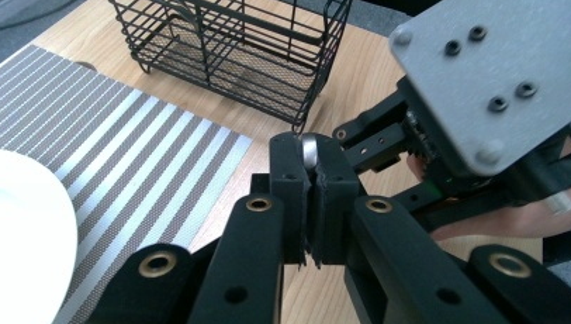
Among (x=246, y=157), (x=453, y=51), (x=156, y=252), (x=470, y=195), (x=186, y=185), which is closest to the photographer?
(x=156, y=252)

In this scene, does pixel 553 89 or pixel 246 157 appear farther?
pixel 246 157

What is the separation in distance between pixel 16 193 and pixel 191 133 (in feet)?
0.503

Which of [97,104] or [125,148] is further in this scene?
[97,104]

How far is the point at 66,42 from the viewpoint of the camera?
365 millimetres

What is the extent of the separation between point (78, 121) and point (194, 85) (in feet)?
0.414

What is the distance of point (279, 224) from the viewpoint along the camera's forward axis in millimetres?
69

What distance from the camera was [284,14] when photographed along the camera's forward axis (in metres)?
0.418

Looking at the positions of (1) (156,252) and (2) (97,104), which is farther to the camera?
(2) (97,104)

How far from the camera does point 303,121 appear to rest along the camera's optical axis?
0.987ft

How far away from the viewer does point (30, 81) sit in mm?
333

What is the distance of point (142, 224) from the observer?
10.48 inches

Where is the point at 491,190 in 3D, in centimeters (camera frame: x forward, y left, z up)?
(13.5, -9.1, -1.3)

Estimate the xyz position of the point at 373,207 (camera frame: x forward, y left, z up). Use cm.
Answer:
(7.5, -2.2, -1.1)

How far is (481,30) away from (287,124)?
0.823 ft

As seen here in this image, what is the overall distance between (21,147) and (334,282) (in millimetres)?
323

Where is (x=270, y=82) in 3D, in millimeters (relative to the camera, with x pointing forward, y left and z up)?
(354, 17, 92)

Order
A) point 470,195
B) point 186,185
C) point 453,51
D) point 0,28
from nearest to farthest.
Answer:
point 453,51, point 470,195, point 186,185, point 0,28

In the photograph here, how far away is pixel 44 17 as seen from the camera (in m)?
1.286

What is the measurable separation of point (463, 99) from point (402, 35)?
0.027 m

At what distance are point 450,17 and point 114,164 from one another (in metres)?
0.298

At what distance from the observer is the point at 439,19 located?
0.092 m

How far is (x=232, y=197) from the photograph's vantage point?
285mm
